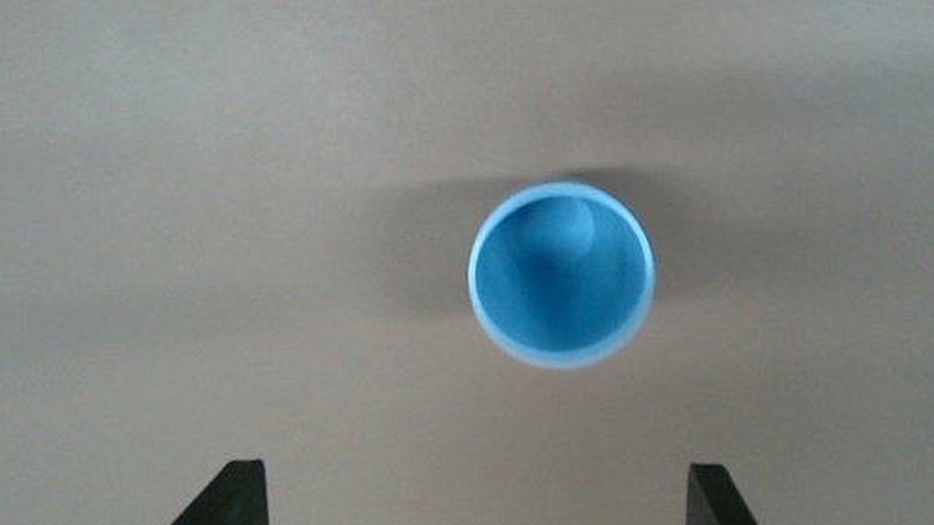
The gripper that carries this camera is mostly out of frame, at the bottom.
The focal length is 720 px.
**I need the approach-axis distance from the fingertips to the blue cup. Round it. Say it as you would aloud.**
Twenty-four centimetres.

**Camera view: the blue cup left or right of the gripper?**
Right.

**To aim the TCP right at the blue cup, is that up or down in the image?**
Up.

